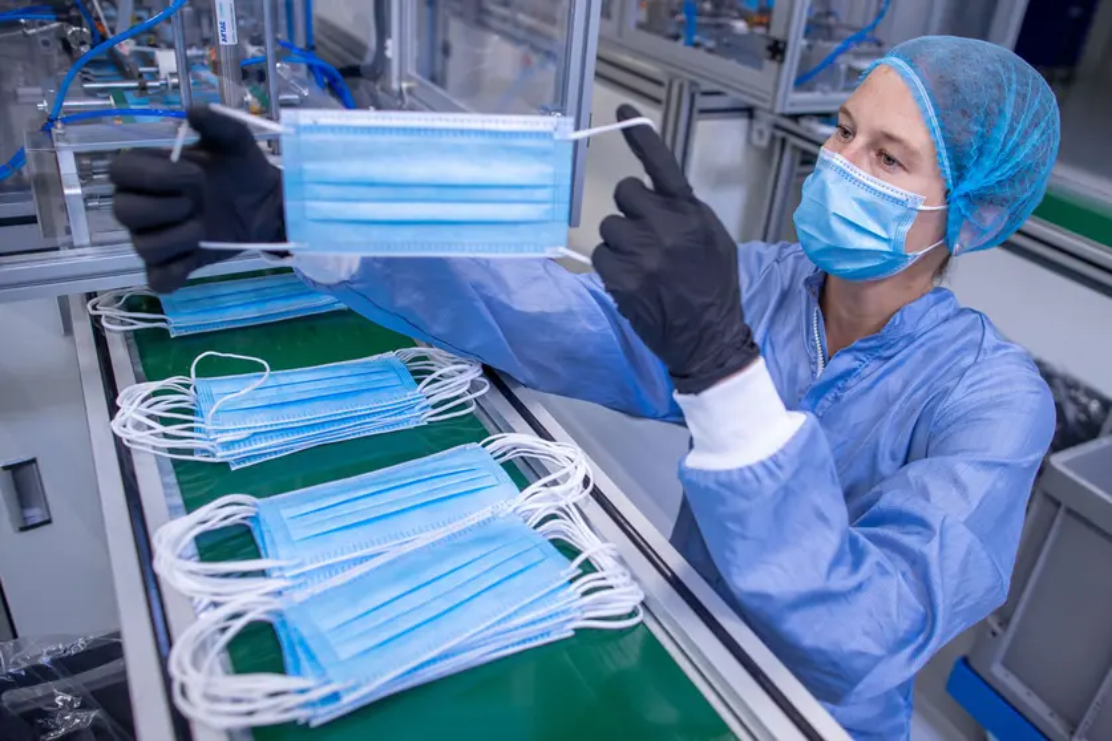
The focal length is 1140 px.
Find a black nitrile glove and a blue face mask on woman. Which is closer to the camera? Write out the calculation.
Black nitrile glove: pixel (675, 270), depth ≈ 76.6 cm
Blue face mask on woman: pixel (856, 221), depth ≈ 99.7 cm
Compare the depths: 76.6 < 99.7
Answer: black nitrile glove
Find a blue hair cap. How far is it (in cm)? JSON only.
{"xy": [981, 132], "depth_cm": 95.4}
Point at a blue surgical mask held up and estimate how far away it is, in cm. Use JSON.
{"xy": [424, 181], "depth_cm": 78.5}
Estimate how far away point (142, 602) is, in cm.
76.5
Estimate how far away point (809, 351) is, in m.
1.08
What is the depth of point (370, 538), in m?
0.81
